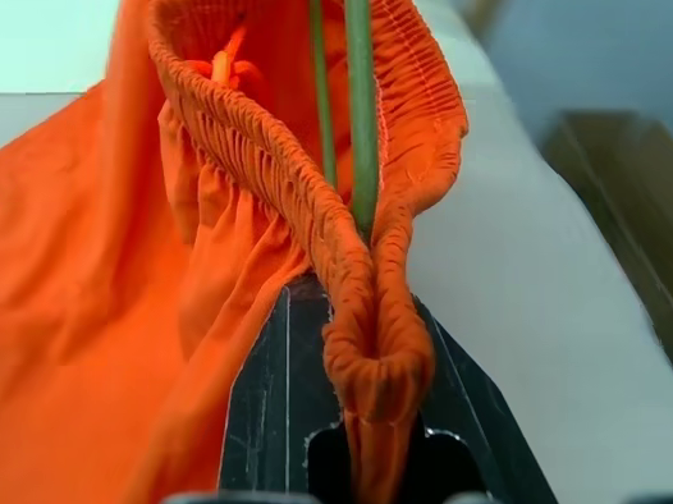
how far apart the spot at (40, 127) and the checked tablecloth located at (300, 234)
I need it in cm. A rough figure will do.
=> Not in this picture.
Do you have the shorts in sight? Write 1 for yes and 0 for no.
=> 1
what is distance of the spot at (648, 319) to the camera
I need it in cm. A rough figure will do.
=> Roughly 41 cm.
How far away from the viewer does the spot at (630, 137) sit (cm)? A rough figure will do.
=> Roughly 97 cm.
